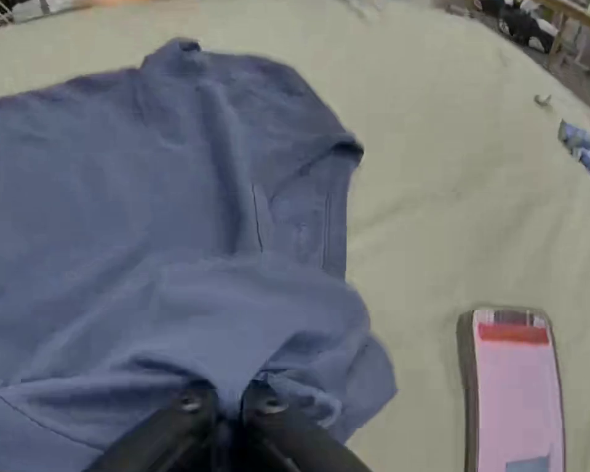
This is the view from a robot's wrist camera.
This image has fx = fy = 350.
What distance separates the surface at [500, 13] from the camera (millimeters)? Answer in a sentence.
From where the picture was taken, the surface at [500, 13] is about 3185 mm away.
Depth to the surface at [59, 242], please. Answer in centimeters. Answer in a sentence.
The distance between the lens and the surface at [59, 242] is 22.2 cm.
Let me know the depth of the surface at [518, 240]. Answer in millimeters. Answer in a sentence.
From where the picture was taken, the surface at [518, 240] is about 279 mm away.
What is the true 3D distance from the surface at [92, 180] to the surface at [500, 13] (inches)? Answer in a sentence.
A string stretched from the surface at [92, 180] to the surface at [500, 13] would measure 185.8 in.
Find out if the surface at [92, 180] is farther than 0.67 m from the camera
No.
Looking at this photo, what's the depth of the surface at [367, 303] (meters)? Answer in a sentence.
Seen from the camera, the surface at [367, 303] lies at a depth of 0.227 m.
